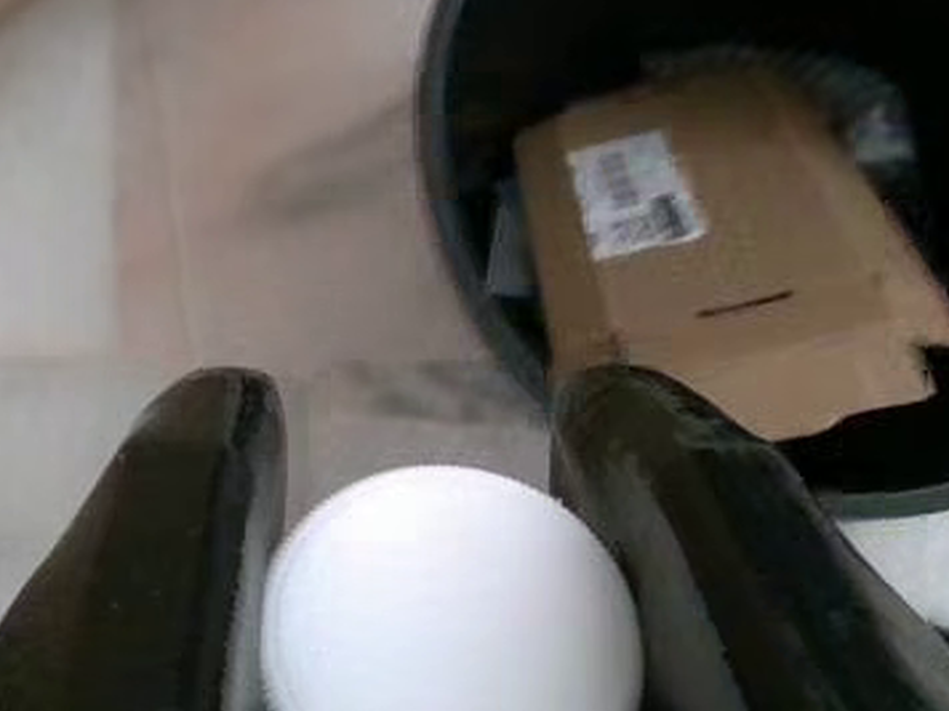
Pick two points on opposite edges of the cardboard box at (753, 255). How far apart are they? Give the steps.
Real size: about 15.8 cm
Endpoints: (543, 295), (902, 227)
Size in the image = sqrt((902 - 543)^2 + (295 - 227)^2) = 365 px
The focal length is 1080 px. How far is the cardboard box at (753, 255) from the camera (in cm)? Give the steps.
Depth = focal length * real size / size in the image = 1080 * 15.8 / 365 = 46.8 cm
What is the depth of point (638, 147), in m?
0.561
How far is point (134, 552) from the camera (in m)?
0.067
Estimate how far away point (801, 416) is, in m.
0.411
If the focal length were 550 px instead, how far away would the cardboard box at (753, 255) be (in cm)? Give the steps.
Depth = focal length * real size / size in the image = 550 * 15.8 / 365 = 23.8 cm
